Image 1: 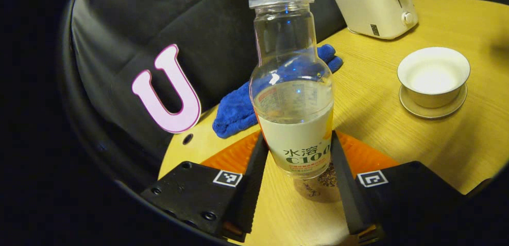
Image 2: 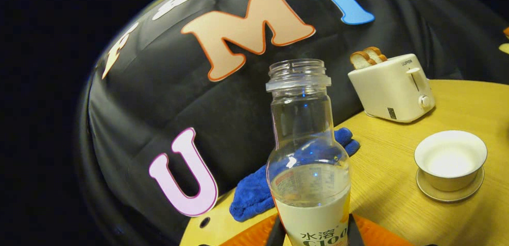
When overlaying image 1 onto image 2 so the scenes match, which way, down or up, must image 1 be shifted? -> down
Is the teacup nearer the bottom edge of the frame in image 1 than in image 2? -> no
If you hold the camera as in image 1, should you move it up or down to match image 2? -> up
